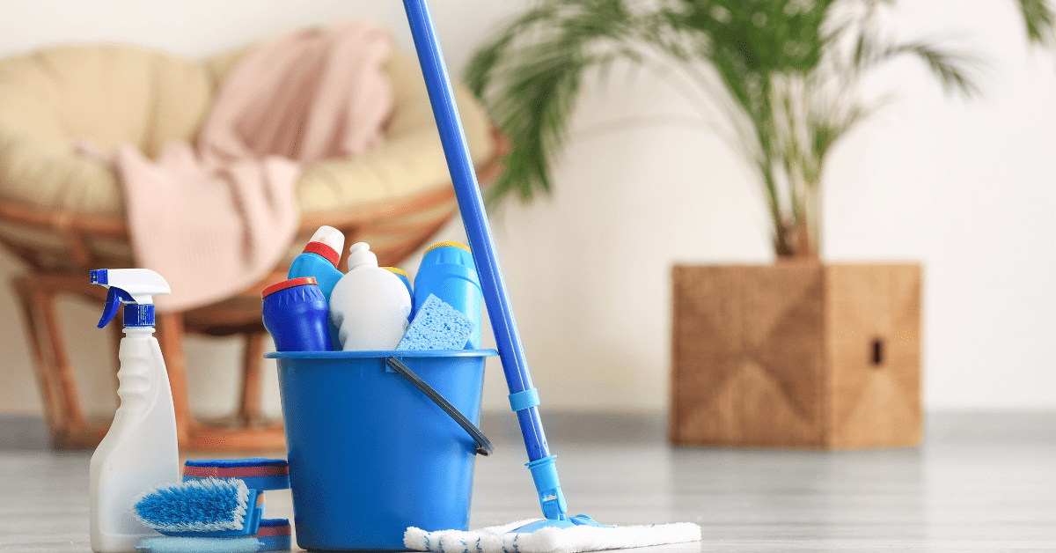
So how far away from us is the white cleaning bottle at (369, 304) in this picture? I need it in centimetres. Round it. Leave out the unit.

161

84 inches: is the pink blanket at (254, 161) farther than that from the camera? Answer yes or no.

yes

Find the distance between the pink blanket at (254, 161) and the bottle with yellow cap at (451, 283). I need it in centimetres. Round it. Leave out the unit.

167

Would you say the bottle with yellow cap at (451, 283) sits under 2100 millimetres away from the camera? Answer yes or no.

yes

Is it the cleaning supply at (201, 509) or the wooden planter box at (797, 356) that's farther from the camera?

wooden planter box

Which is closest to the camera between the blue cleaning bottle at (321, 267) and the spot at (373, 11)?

blue cleaning bottle at (321, 267)

